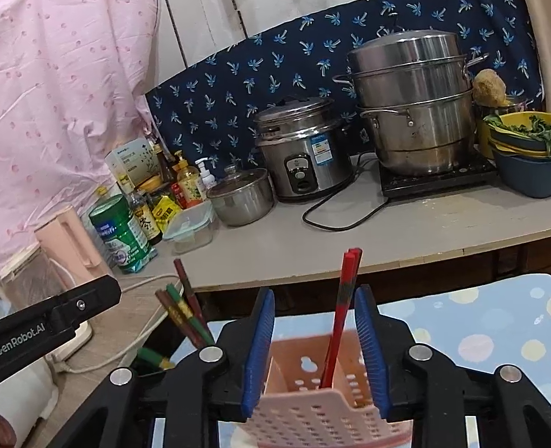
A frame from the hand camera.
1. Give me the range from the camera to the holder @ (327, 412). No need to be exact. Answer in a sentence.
The camera is separated from the holder @ (327, 412) by 9 in.
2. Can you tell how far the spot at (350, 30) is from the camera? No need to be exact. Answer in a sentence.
The spot at (350, 30) sits 31 in from the camera.
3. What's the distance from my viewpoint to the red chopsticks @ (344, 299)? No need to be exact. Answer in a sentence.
By my estimate, the red chopsticks @ (344, 299) are 9 in from the camera.
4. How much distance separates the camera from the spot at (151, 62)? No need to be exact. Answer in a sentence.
The distance from the camera to the spot at (151, 62) is 43 in.
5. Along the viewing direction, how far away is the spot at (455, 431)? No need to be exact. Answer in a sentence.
Measured from the camera, the spot at (455, 431) is 2 in away.
